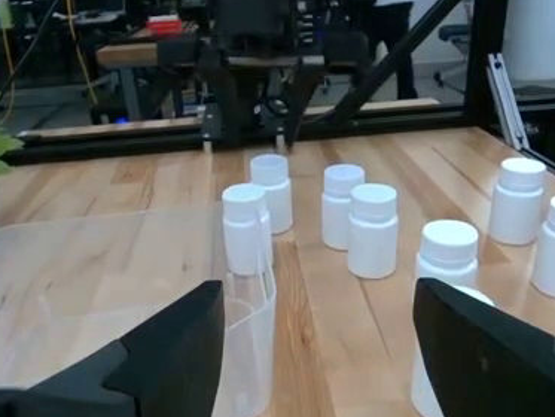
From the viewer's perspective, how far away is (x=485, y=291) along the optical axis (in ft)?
1.218

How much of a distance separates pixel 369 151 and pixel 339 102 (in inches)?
4.21

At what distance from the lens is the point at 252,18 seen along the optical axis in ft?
1.229

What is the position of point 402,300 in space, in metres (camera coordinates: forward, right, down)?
(0.368, 0.096, 0.070)

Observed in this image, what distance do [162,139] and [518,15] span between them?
14.079ft

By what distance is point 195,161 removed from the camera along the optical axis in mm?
683

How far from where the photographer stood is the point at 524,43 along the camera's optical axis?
4.151 metres

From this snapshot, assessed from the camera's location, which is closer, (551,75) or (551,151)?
(551,151)

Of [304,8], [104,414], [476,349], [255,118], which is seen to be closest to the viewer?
[104,414]

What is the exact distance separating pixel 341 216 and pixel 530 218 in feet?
0.538

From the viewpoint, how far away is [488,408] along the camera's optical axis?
74 mm

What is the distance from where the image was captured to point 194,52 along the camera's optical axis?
1.396ft

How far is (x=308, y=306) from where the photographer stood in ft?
1.206

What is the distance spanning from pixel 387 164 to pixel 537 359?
0.577 m

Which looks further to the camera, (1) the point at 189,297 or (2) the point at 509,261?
(2) the point at 509,261

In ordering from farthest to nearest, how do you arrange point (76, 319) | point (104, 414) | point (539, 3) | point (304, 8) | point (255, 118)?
point (539, 3) → point (255, 118) → point (304, 8) → point (76, 319) → point (104, 414)

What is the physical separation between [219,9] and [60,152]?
44.9cm

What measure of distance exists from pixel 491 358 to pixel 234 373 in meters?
0.199

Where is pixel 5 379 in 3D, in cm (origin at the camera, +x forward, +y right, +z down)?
(31.6, -18.1, 11.3)

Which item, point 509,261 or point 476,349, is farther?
point 509,261

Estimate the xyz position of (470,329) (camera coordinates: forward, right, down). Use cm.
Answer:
(7.8, 3.2, 2.0)

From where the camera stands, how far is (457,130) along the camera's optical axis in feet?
2.428

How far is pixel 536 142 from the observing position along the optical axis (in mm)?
755
